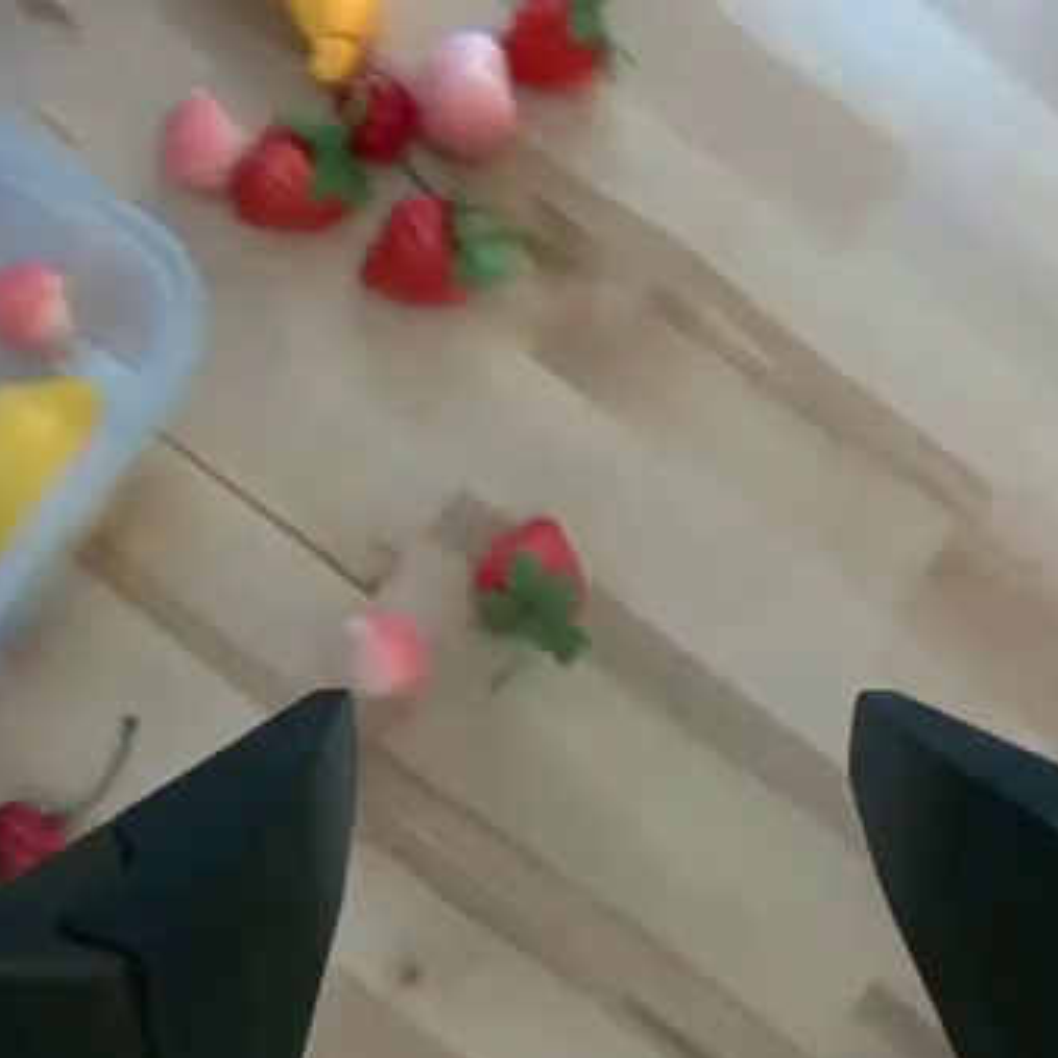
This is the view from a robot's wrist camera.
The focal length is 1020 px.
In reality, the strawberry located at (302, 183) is 4 centimetres wide.
